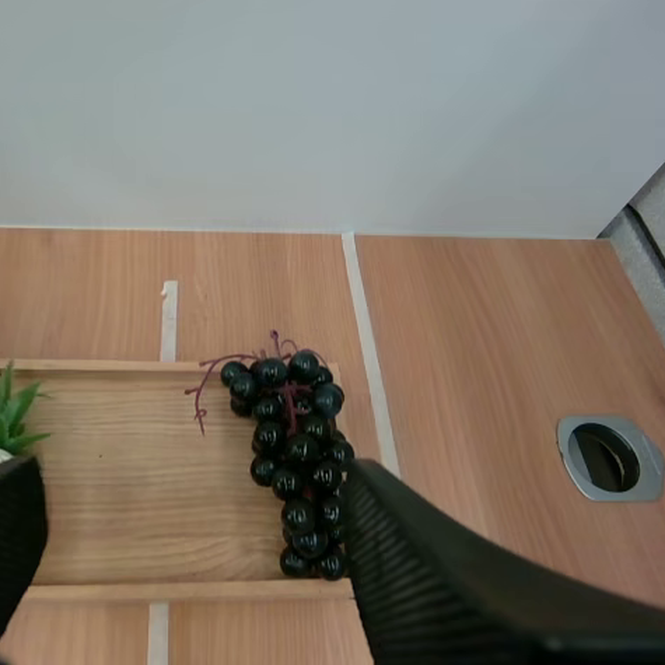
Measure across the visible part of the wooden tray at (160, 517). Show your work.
Real size ≈ 15.8 cm
Edge pixels: (180, 362), (185, 597)
Size in the image = √((185 - 180)² + (597 - 362)²) = 235 px
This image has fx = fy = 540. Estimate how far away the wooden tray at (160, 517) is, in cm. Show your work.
Depth = focal length · real size / size in the image = 540 · 15.8 / 235 = 36.3 cm
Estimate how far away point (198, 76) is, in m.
0.371
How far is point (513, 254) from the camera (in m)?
0.520
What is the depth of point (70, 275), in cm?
46.5
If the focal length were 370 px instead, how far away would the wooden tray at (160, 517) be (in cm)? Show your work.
Depth = focal length · real size / size in the image = 370 · 15.8 / 235 = 24.9 cm
